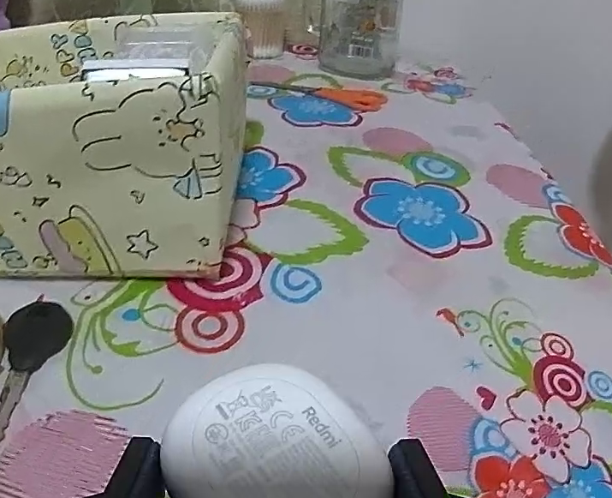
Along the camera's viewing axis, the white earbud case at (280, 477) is 0.098 meters out.
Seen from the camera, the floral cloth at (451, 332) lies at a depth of 0.226 meters.
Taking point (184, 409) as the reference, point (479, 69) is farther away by 0.546 meters.
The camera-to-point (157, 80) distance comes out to 0.186 meters.
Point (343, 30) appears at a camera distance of 0.496 meters.
